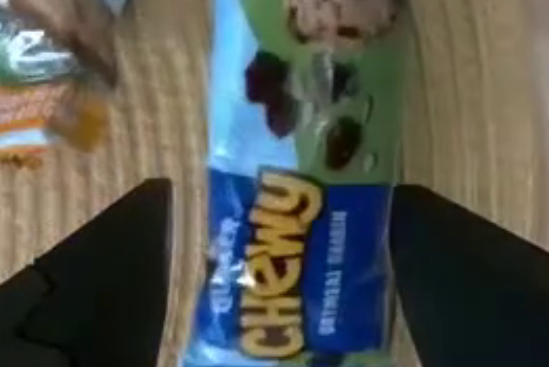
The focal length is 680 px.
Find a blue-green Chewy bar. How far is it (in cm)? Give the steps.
Pixel: (304, 137)
Opposite edges: (210, 71), (400, 84)
Size in pixels = √((400 − 210)² + (84 − 71)²) = 190 px
Physical size ≈ 3.4 cm
Depth = focal length × physical size ÷ size in pixels = 680 × 3.4 ÷ 190 = 12.2 cm
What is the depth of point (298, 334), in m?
0.12
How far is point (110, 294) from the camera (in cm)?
6.9
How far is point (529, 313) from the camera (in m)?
0.07
